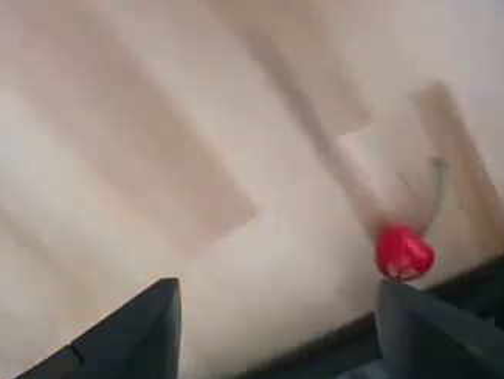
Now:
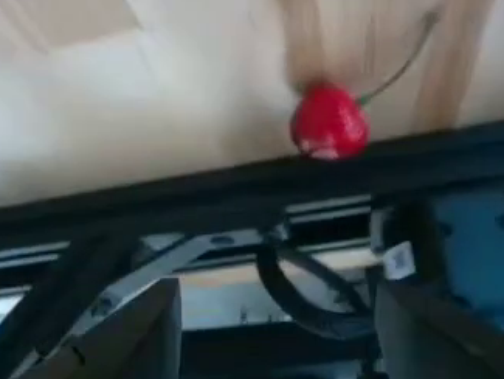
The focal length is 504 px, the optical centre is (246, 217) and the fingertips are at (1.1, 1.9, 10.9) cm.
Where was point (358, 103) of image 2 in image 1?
[419, 232]
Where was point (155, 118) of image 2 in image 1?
[286, 280]
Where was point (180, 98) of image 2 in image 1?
[300, 261]
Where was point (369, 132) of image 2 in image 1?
[436, 252]
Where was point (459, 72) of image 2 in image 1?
[490, 198]
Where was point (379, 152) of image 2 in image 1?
[463, 280]
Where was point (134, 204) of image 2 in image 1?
[287, 361]
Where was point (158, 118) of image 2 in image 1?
[288, 279]
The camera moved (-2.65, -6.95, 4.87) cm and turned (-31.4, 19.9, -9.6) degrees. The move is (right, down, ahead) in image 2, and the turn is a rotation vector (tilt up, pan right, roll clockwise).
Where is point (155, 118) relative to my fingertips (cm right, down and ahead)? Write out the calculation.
Same point in image 1: (286, 280)
Lens distortion: small
Without the rotation = (286, 280) rotated by (31.4, -19.9, 9.6) degrees = (112, -25)
Parallax in y = -25 - 118 = -143 px
Pixels from centre = -25 - 217 = -242 px
Depth = (focal length · move down - pixels from centre · move ahead) / parallax = (504 · (-6.95) - (-242) · 4.87) / (-143) = (-3502.8 - (-1178.54)) / (-143) = -2324.26 / (-143) = 16.3 cm
Right of the camera = (x - centre x) · depth / focal length = (155 - 246) · 16.3 / 504 = -2.9 cm
Down from the camera = (y - centre y) · depth / focal length = (118 - 217) · 16.3 / 504 = -3.2 cm
Offset = (right, down, depth) - fingertips = (-2.9, -3.2, 16.3) - (1.1, 1.9, 10.9) = (-4.0, -5.1, 5.4) cm
Between the fingers? no
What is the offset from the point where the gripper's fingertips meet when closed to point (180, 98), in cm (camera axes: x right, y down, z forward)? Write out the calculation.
Same point in image 1: (300, 261)
Lens distortion: small
Without the rotation = (300, 261) rotated by (31.4, -19.9, 9.6) degrees = (131, -44)
Parallax in y = -44 - 98 = -142 px
Pixels from centre = -44 - 217 = -261 px
Depth = (focal length · move down - pixels from centre · move ahead) / parallax = (504 · (-6.95) - (-261) · 4.87) / (-142) = (-3502.8 - (-1271.07)) / (-142) = -2231.73 / (-142) = 15.7 cm
Right of the camera = (x - centre x) · depth / focal length = (180 - 246) · 15.7 / 504 = -2.1 cm
Down from the camera = (y - centre y) · depth / focal length = (98 - 217) · 15.7 / 504 = -3.7 cm
Offset = (right, down, depth) - fingertips = (-2.1, -3.7, 15.7) - (1.1, 1.9, 10.9) = (-3.2, -5.6, 4.8) cm
Between the fingers? no
